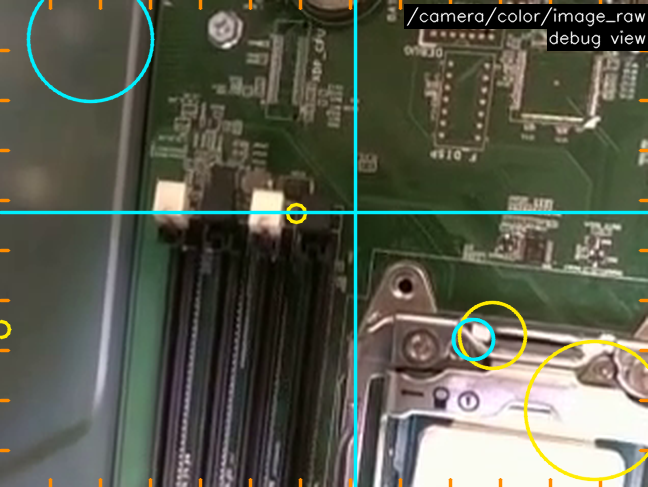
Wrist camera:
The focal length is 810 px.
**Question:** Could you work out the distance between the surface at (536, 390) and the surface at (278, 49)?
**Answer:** Roughly 9.2cm.

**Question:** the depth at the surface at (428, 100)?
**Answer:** About 17.9cm.

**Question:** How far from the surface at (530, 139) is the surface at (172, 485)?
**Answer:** It comes to 11.1cm.

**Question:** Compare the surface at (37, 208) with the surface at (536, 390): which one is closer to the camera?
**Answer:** It's the surface at (37, 208).

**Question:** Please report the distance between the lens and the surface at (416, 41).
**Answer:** The camera is 18.0cm from the surface at (416, 41).

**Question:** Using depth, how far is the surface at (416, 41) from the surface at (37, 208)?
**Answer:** About 8.8cm apart.

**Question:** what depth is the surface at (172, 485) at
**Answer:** I'd estimate 18.3cm.

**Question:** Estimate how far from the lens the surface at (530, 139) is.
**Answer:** Depth: 17.6cm.

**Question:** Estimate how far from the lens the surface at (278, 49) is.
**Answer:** The depth is 18.3cm.

